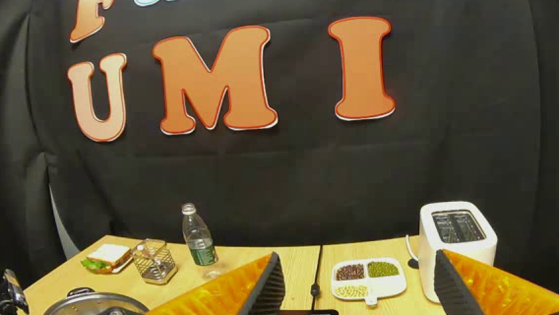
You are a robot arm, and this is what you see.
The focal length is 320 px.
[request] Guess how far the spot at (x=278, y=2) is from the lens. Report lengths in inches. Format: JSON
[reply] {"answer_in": 31.9}
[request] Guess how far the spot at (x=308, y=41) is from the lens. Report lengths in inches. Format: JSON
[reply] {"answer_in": 32.4}
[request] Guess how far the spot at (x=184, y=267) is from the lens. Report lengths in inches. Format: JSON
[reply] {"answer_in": 32.7}
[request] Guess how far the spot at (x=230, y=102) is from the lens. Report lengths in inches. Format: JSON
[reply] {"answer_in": 35.2}
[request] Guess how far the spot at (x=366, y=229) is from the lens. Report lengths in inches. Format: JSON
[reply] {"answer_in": 36.4}
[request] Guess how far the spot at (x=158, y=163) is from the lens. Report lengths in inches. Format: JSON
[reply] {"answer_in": 38.5}
